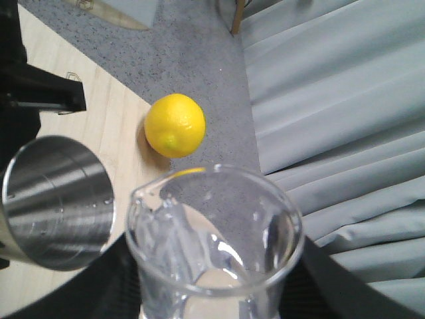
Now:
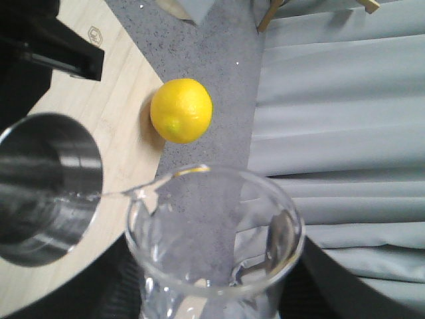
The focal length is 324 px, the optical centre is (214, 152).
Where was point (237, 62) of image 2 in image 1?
[220, 69]
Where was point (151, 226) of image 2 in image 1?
moved
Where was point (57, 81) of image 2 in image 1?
[49, 129]
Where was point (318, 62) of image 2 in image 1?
[298, 45]
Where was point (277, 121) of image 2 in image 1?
[276, 113]
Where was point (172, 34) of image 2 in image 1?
[149, 60]
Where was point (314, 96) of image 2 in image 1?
[304, 78]
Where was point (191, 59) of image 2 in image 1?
[174, 77]
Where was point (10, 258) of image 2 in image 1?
moved
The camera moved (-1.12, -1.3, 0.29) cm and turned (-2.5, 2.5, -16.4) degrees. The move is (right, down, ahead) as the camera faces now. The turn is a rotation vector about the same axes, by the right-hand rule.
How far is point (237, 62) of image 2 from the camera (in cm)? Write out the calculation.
Match in image 1: (220, 69)
Lens distortion: small
Without the rotation = (220, 69) rotated by (2.5, -2.5, 16.4) degrees = (232, 57)
Parallax in x = 232 - 237 = -5 px, too small to triangulate
Depth ~ 67.2 cm
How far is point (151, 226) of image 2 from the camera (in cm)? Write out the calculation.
Match in image 1: it moved, so can't triangulate
Depth ~ 10.6 cm
